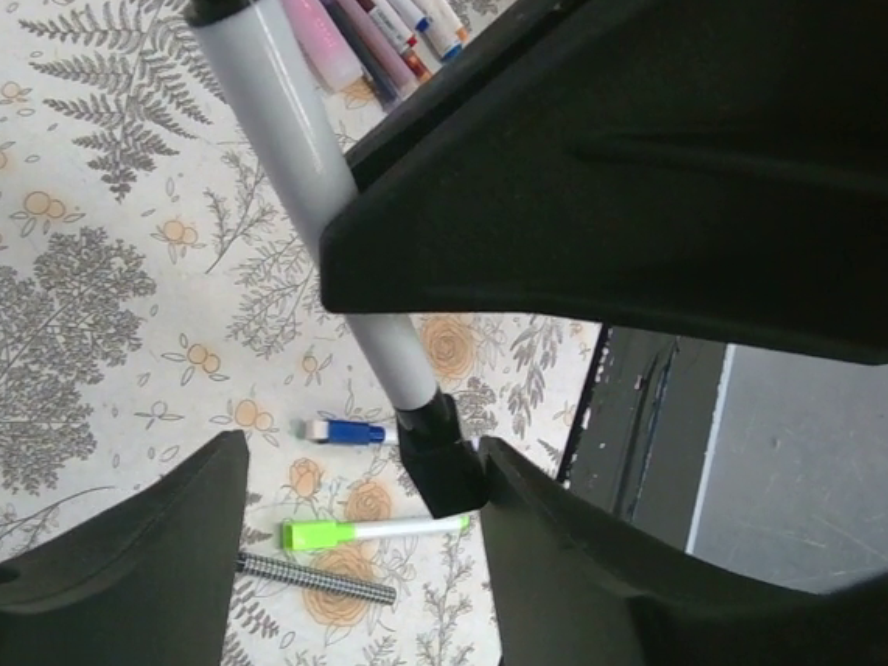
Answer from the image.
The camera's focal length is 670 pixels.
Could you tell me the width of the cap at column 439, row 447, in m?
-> 0.013 metres
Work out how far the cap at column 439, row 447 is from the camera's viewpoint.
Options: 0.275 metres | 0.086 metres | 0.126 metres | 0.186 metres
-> 0.126 metres
